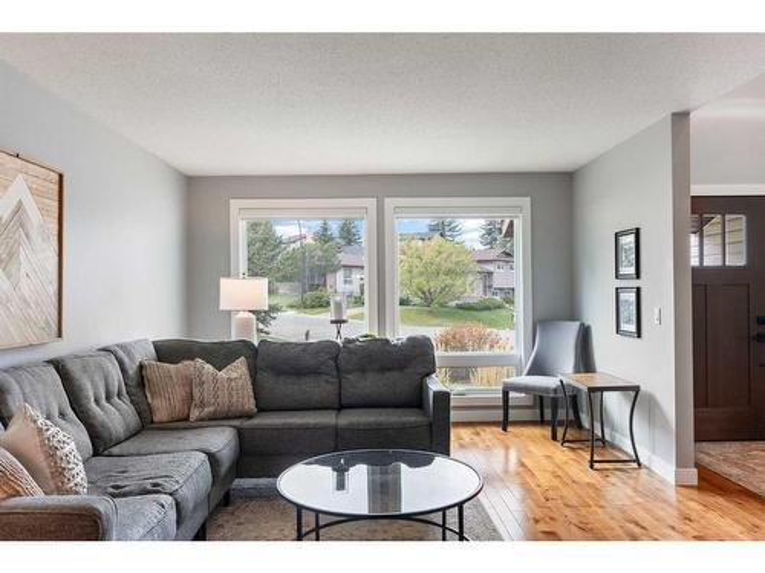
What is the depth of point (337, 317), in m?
4.55
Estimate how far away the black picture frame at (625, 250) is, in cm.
398.0
